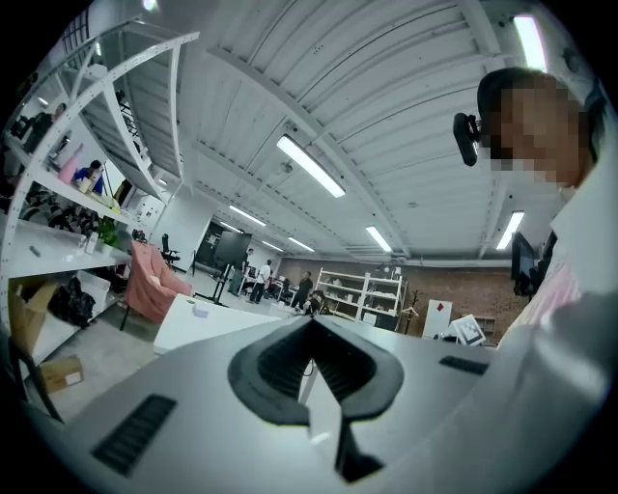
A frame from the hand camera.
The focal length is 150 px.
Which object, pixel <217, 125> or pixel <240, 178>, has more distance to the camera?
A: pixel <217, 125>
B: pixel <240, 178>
B: pixel <240, 178>
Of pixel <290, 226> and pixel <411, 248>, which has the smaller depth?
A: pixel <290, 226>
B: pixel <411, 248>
B: pixel <411, 248>
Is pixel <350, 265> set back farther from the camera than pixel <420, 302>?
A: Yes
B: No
A: Yes
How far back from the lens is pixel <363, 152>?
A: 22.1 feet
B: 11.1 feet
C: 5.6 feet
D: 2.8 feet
C: 5.6 feet
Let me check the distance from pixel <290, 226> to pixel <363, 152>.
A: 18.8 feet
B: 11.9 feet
B: 11.9 feet
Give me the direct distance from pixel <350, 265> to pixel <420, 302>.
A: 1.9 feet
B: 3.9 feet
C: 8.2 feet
C: 8.2 feet
